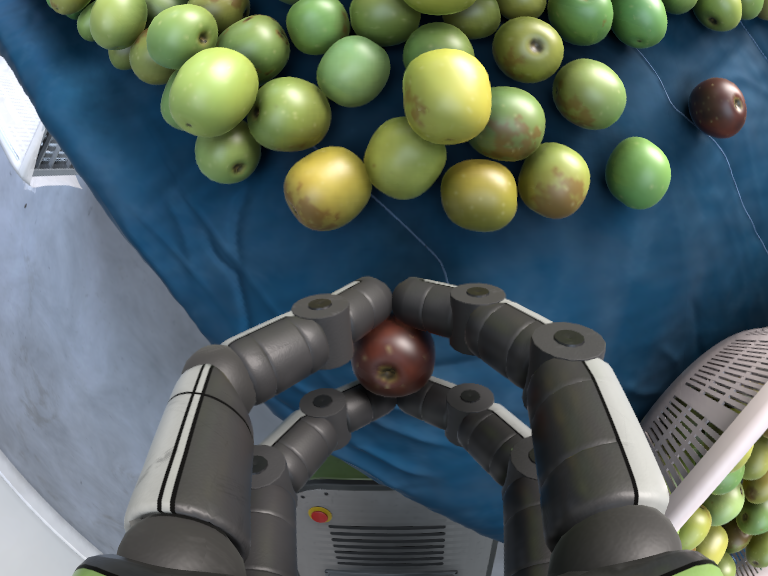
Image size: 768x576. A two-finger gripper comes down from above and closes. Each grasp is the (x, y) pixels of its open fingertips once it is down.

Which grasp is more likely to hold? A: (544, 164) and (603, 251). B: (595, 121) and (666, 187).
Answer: B

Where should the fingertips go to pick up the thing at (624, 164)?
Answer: [[615, 115], [627, 229]]

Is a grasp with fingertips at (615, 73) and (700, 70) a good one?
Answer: No

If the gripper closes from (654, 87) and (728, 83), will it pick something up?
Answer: Yes

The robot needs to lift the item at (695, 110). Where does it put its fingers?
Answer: [[683, 151], [717, 74]]

